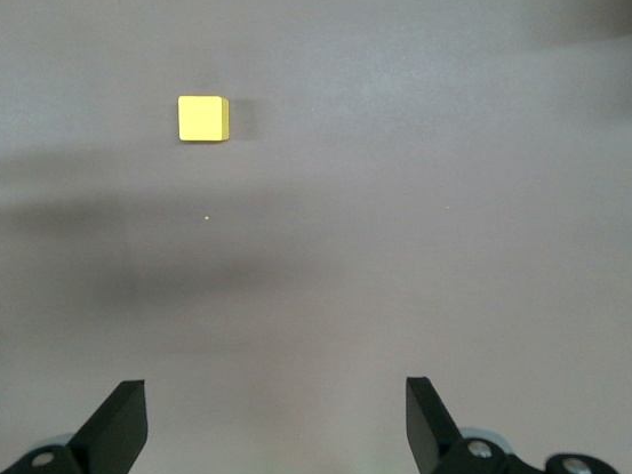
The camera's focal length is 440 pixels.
depth reading for the point at (x=389, y=268) ... 595 mm
the block at (x=202, y=119) depth from viewpoint ... 495 mm
depth reading for the point at (x=118, y=41) ... 524 mm
the point at (x=105, y=24) depth value ... 519 mm
the block at (x=202, y=119) to the point at (x=118, y=41) straight line ... 157 mm
viewer distance to the point at (x=325, y=252) ... 589 mm
spatial distance the point at (x=325, y=252) to the point at (x=105, y=24) ... 392 mm
